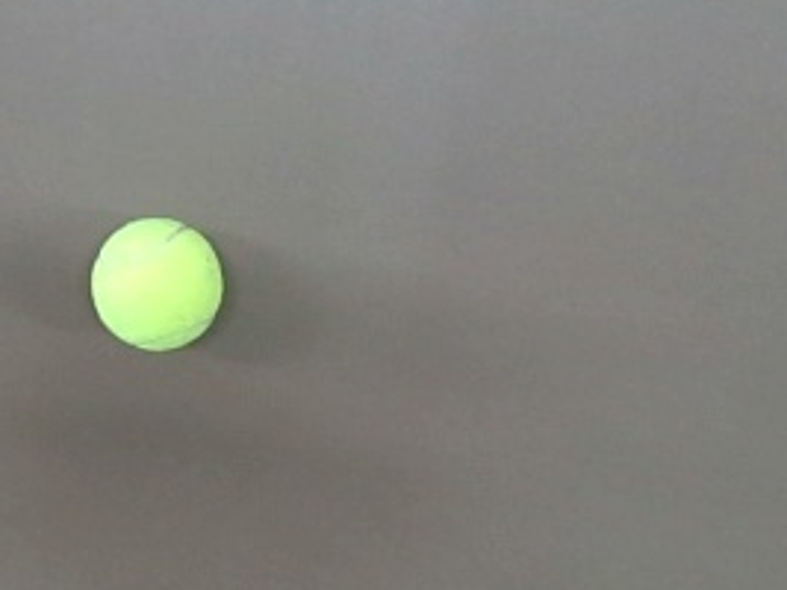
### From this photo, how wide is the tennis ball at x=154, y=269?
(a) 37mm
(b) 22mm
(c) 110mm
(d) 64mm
(d)

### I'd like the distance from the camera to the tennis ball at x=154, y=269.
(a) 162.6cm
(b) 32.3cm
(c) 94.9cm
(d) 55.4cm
(d)

